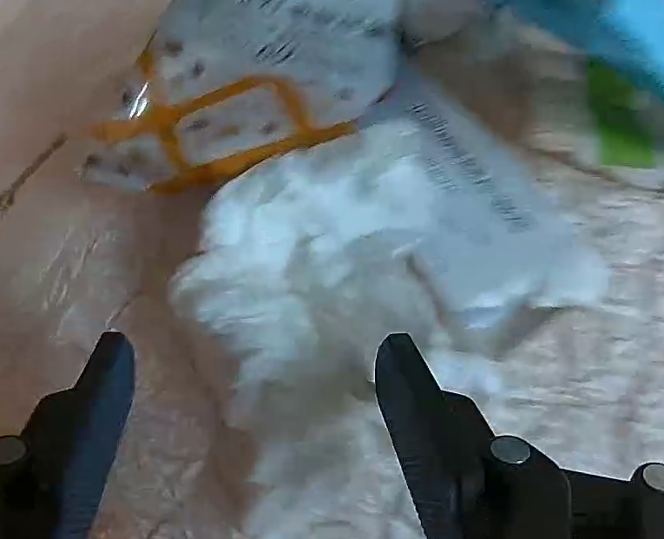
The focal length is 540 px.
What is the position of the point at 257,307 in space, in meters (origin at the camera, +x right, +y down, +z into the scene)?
(-0.018, 0.009, 0.129)

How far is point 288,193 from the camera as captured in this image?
137 millimetres

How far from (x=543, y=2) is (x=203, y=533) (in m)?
0.184

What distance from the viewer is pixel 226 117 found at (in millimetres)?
157

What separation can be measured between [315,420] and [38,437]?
0.265 feet

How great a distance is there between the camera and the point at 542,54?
184 millimetres

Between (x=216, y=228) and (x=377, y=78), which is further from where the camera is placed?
(x=377, y=78)

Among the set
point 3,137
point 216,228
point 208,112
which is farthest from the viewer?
point 3,137

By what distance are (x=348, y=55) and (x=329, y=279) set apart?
3.09 inches

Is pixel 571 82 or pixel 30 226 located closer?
pixel 571 82

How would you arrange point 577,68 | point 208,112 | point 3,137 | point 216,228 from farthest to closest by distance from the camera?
point 3,137, point 577,68, point 208,112, point 216,228

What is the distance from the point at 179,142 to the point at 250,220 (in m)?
0.043

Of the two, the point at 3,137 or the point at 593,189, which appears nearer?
the point at 593,189

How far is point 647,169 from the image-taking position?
0.171 meters

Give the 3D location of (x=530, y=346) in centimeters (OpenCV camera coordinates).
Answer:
(5.9, 2.3, 15.0)

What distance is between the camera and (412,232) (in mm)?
147

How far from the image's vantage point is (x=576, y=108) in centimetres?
17.5

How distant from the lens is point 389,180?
0.488 ft

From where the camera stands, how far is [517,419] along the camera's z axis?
14.0 cm

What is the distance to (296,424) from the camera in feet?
0.473

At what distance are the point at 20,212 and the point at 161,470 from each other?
0.133m

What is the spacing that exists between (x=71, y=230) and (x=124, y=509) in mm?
112

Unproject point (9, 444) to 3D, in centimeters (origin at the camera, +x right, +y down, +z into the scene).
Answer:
(-5.1, 3.0, 7.2)
